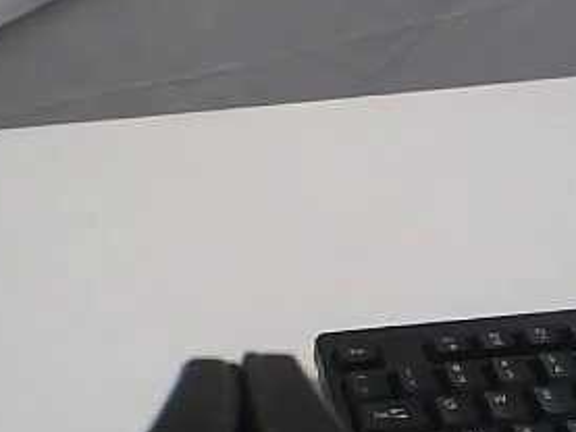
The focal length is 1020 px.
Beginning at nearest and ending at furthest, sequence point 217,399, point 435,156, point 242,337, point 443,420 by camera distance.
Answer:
point 217,399, point 443,420, point 242,337, point 435,156

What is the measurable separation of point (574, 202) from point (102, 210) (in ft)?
0.820

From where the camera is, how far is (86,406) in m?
0.419

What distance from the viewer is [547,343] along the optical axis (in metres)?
0.401

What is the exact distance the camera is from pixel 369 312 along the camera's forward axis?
18.55 inches

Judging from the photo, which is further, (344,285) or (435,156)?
(435,156)

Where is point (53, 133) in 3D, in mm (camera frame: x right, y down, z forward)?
(-145, -51, 621)

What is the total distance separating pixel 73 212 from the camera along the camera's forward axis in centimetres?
54.7

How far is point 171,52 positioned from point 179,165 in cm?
43.1

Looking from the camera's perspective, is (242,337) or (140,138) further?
(140,138)

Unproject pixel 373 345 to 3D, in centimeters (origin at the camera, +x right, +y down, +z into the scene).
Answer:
(3.3, 5.1, 40.2)

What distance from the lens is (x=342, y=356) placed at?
39.7cm

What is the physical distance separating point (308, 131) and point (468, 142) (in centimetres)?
9.4

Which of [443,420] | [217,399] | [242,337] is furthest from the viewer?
[242,337]

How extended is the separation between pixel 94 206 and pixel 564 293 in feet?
0.806

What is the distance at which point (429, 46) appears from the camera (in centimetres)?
106.4

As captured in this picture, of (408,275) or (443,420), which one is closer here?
(443,420)

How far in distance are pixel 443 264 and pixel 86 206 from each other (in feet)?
0.636

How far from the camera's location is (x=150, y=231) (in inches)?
20.91

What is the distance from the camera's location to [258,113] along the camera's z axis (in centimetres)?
64.0

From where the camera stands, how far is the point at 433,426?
0.366 metres

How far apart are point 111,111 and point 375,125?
455 millimetres

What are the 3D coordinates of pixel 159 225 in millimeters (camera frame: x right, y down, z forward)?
(-68, 5, 535)
